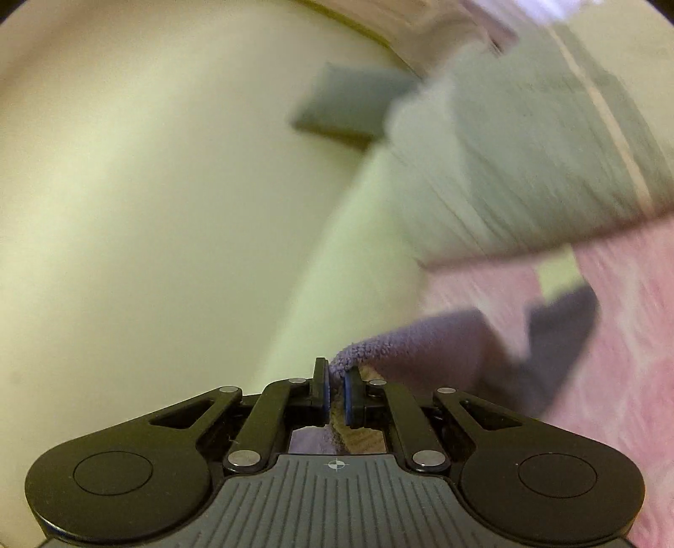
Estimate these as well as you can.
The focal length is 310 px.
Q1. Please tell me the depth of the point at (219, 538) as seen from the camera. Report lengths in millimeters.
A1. Roughly 36 mm.

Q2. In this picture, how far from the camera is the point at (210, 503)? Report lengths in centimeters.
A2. It's about 4.5 cm away.

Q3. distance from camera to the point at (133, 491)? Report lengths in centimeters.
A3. That's 4.1 cm.

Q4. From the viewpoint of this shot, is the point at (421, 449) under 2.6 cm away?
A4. no

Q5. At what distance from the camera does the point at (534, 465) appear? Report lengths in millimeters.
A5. 49 mm or so.

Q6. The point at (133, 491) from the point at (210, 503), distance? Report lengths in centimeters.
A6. Roughly 1.6 cm in a straight line.

